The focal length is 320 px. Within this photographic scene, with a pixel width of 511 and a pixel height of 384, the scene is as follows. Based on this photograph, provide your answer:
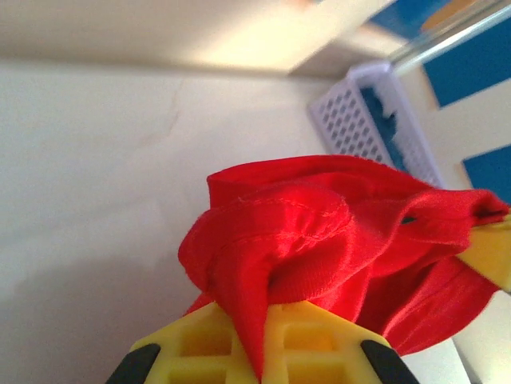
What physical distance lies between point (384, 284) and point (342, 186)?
0.063 metres

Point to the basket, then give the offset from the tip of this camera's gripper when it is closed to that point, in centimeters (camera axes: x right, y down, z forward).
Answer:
(351, 112), offset (13.6, -14.8, 35.6)

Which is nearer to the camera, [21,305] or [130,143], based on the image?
[21,305]

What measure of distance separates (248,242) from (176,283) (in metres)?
0.197

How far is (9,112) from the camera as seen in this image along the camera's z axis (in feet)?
0.649

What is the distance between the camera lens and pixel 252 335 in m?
0.065

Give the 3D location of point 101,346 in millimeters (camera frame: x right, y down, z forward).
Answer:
(-98, 98, 197)

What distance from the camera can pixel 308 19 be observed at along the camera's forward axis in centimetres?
33.8

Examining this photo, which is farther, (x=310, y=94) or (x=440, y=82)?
(x=440, y=82)

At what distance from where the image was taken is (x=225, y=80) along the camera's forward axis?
36.5cm

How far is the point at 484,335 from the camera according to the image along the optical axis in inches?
26.26

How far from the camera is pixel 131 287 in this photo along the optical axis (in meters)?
0.221

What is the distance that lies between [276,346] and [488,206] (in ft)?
0.582

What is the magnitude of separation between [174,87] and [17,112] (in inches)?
5.40

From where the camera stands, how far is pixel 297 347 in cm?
7.0

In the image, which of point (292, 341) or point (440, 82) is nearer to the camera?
point (292, 341)

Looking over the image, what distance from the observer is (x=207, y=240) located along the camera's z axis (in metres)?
0.073

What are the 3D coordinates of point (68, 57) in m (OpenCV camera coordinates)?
(-0.142, -0.102, 0.237)
